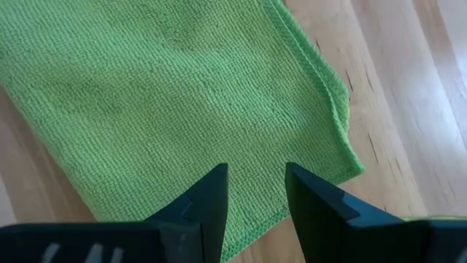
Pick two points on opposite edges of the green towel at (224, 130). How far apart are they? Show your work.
True span ≈ 17.3 cm
Edge pixels: (34, 130), (346, 130)
Apparent span = 346 - 34 = 312 px
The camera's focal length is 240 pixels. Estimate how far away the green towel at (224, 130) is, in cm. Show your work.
Distance = focal length * true span / apparent span = 240 * 17.3 / 312 = 13.3 cm
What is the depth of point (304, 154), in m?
0.14
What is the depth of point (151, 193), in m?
0.12
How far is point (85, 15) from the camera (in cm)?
12.9
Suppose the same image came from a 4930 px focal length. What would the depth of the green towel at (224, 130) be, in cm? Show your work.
Distance = focal length * true span / apparent span = 4930 * 17.3 / 312 = 273.4 cm
